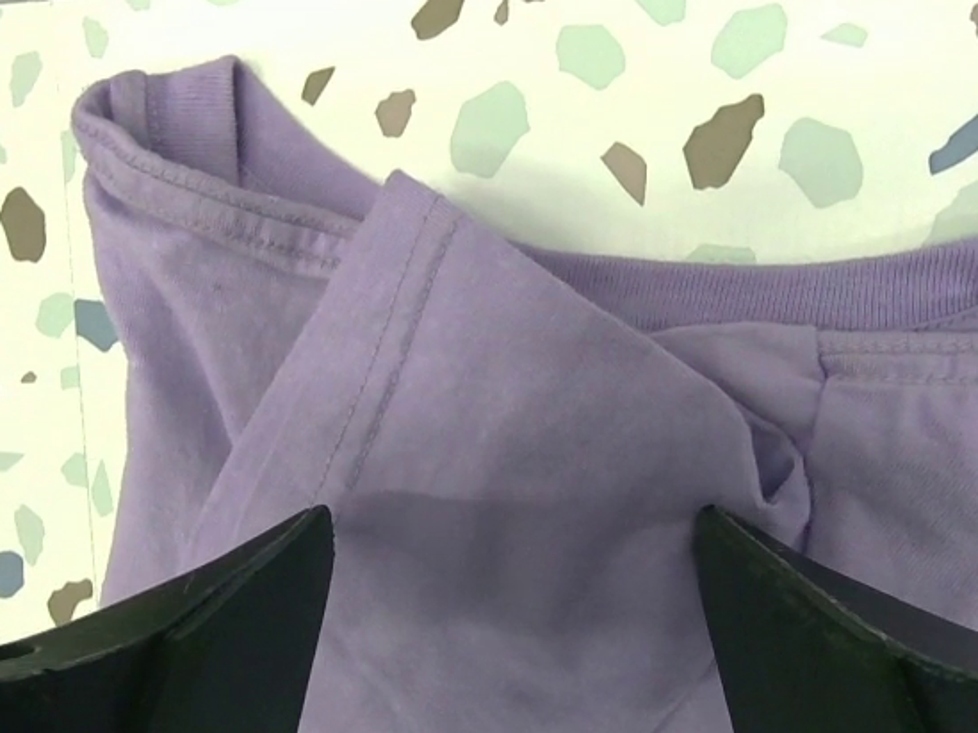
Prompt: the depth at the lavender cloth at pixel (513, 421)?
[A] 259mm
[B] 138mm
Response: B

